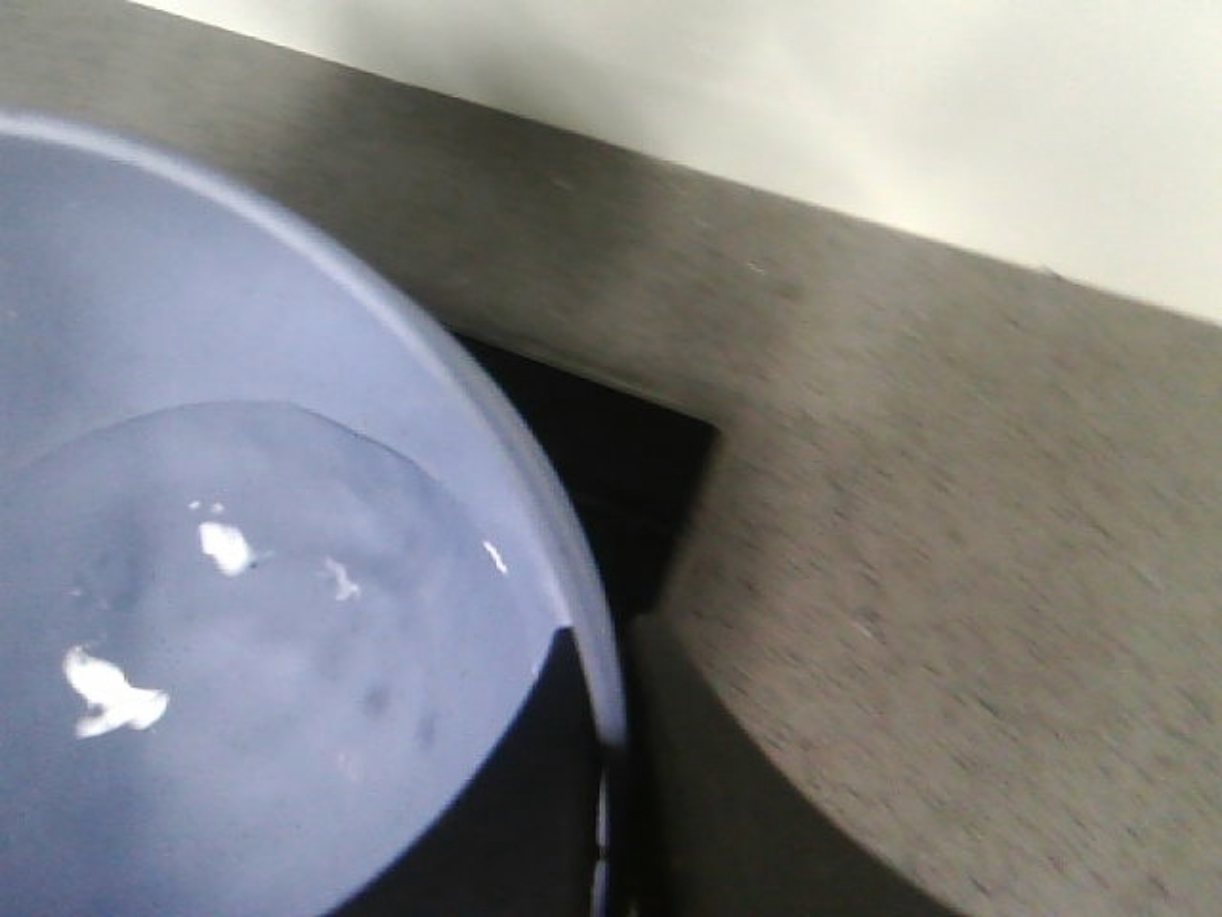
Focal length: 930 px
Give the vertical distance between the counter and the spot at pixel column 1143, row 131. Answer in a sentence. It's 8.9cm up.
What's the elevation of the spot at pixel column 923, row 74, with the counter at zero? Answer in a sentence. It's 9.0cm up.
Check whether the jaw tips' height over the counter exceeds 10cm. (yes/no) Yes
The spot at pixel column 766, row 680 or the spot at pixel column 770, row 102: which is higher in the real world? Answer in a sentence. It's the spot at pixel column 770, row 102.
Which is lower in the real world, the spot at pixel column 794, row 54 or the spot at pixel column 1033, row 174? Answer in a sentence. The spot at pixel column 1033, row 174 is lower.
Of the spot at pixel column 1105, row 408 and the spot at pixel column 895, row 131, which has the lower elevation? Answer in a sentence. It's the spot at pixel column 1105, row 408.
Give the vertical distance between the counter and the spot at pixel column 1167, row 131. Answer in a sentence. Its height is 9.2cm.
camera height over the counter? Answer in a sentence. It's 35.2cm up.
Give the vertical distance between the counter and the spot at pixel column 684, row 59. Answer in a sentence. Its height is 6.8cm.
